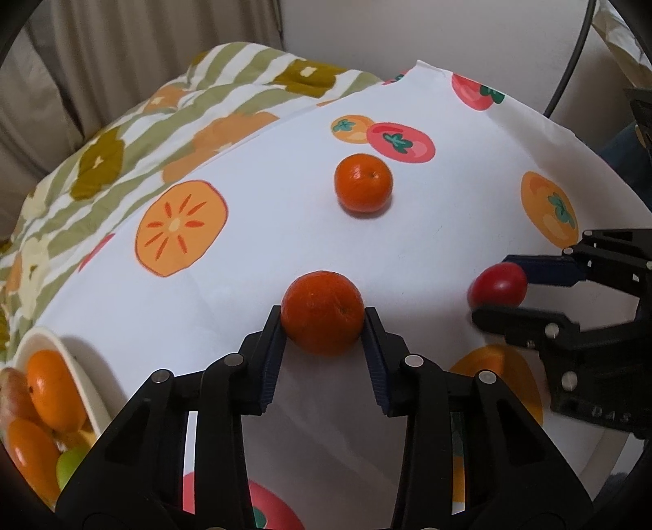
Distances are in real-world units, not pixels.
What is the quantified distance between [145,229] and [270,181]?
0.364ft

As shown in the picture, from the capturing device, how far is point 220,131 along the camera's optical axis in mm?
503

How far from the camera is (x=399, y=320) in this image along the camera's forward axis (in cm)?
12.7

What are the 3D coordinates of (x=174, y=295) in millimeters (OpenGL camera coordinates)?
(-95, -29, -137)

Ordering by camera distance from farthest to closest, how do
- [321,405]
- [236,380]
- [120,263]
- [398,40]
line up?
[398,40], [120,263], [321,405], [236,380]

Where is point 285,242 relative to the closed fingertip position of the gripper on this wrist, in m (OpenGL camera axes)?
(-0.023, 0.039, -0.023)

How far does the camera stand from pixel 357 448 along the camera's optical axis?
0.094m

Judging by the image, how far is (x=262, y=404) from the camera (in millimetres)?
65

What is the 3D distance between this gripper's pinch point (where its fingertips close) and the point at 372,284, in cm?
3.2

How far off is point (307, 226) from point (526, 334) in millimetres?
139

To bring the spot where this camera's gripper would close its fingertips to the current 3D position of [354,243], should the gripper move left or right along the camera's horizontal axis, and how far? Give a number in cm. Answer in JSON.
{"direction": "right", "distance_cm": 1.9}

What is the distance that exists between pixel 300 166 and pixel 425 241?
0.107 meters

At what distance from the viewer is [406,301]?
0.433ft

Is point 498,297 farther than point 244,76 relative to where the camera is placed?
No

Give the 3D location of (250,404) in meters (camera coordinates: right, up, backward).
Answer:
(-0.022, -0.047, -0.063)

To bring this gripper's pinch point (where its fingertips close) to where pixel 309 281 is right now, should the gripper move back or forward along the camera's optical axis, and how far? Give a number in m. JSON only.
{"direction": "back", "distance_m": 0.025}

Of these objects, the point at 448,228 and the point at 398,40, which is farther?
the point at 398,40

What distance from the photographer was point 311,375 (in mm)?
115

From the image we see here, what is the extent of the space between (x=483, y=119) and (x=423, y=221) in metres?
0.194

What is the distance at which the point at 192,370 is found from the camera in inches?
4.54

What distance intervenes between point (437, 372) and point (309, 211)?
0.125m

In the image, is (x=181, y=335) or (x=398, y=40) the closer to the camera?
(x=181, y=335)

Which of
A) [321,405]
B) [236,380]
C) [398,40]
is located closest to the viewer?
[236,380]

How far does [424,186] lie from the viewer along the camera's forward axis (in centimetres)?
17.3

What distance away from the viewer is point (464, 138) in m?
0.205

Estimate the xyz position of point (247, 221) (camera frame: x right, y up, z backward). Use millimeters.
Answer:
(-51, 19, -162)

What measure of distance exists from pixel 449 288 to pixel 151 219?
0.224m
